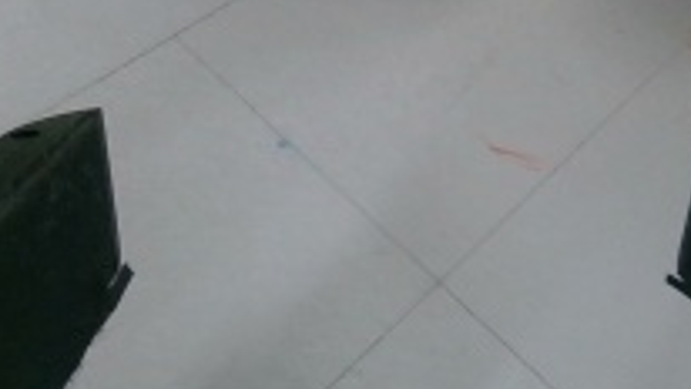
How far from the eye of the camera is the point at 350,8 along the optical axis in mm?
202

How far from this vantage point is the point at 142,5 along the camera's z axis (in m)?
0.19

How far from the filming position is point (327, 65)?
0.19 meters

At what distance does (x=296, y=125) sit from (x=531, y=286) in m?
0.07

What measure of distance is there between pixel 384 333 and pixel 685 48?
0.421ft

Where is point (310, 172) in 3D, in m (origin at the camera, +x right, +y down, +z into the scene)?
(-0.008, -0.005, 0.173)

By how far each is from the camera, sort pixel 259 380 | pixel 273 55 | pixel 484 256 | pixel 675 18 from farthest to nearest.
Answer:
1. pixel 675 18
2. pixel 273 55
3. pixel 484 256
4. pixel 259 380

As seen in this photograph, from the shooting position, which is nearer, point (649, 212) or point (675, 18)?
point (649, 212)

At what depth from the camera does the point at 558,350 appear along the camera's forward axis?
0.517 feet

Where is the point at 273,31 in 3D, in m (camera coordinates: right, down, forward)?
(-0.019, -0.043, 0.194)

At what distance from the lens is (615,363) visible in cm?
15.8

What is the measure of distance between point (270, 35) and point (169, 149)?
0.144ft

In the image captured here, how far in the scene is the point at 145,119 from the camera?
17.5 centimetres

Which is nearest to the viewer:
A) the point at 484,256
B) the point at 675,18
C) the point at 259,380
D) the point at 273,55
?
the point at 259,380

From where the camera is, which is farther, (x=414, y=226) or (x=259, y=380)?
(x=414, y=226)

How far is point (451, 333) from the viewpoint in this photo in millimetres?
156

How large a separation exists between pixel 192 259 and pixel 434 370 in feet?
0.19

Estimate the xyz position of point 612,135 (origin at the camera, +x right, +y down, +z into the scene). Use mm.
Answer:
(70, -15, 190)

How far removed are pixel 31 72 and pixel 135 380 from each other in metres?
0.08

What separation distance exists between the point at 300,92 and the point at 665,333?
10.4 cm

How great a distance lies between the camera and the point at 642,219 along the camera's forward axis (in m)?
0.18

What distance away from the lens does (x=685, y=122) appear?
0.643ft

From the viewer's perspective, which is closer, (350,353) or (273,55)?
(350,353)
